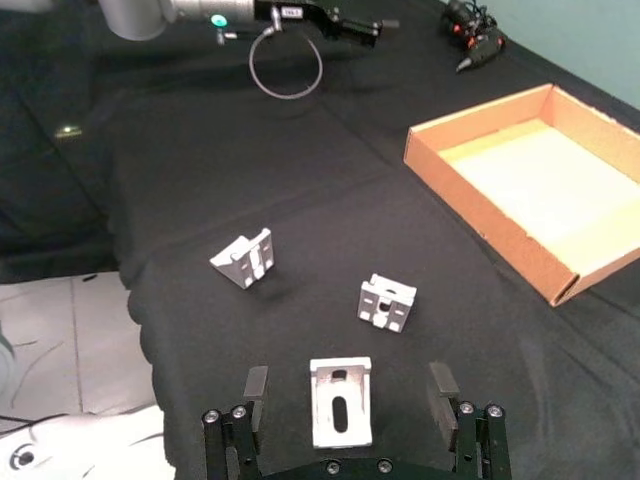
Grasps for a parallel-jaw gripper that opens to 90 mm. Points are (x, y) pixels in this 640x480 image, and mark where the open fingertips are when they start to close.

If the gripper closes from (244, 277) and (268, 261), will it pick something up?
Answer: No

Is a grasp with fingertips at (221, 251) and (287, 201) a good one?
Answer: No

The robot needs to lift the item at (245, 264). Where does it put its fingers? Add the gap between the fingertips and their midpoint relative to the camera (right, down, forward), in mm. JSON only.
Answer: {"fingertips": [[215, 283], [277, 240]], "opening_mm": 61, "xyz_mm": [-56, 16, 307]}

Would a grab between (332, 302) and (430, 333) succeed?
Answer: Yes

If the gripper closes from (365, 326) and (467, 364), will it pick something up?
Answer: No

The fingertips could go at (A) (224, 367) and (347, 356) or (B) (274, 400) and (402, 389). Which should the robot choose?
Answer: B

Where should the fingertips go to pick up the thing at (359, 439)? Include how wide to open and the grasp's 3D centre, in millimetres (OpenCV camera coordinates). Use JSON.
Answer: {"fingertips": [[294, 411], [385, 407]], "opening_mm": 56, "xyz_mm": [13, 104, 241]}

